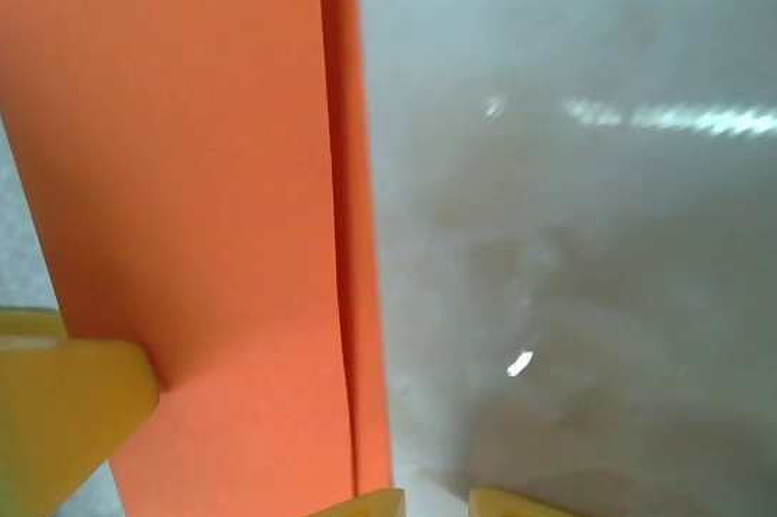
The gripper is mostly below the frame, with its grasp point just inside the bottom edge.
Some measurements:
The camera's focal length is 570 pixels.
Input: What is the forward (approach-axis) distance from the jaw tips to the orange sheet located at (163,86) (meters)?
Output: 0.039 meters
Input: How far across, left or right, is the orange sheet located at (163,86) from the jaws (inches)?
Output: left 2.0 inches
